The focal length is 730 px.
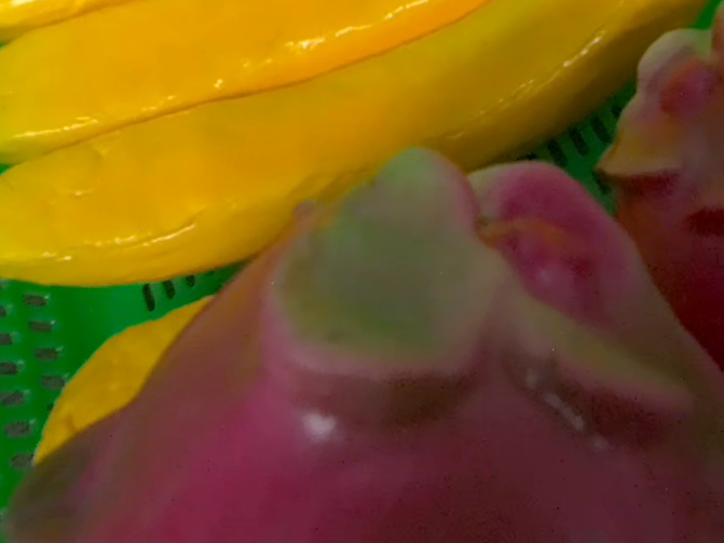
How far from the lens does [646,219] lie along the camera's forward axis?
106 mm

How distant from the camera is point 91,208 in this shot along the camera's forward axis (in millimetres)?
160

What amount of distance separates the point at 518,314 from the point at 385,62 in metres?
0.109

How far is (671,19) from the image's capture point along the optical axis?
0.500 ft

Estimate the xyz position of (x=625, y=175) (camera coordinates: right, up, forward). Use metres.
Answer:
(0.042, 0.014, 0.110)

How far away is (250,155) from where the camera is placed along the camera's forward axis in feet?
0.536

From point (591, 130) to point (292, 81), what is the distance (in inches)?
3.11

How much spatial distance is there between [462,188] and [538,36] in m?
0.090

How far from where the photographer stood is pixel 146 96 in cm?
16.9

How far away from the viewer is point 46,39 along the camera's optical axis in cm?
17.2

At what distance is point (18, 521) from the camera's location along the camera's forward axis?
8.8cm

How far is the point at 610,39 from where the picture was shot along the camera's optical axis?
153 millimetres

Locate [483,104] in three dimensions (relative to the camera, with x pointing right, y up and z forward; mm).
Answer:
(28, 36, 160)

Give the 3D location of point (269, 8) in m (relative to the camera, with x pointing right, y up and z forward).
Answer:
(-0.022, 0.060, 0.173)

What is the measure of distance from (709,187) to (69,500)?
0.089 metres

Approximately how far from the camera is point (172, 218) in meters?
0.161
